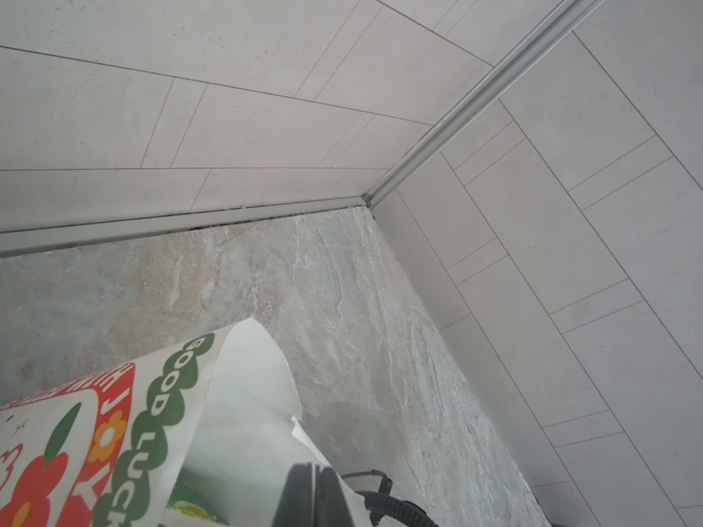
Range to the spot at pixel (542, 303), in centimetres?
Approximately 74.9 centimetres.
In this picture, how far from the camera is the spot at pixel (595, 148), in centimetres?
Roughly 66.7 centimetres.
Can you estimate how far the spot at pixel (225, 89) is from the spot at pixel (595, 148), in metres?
I'd say 0.591 metres.
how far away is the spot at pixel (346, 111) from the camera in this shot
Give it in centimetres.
Roughly 55.6 centimetres.
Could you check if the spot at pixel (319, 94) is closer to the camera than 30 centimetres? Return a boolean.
False
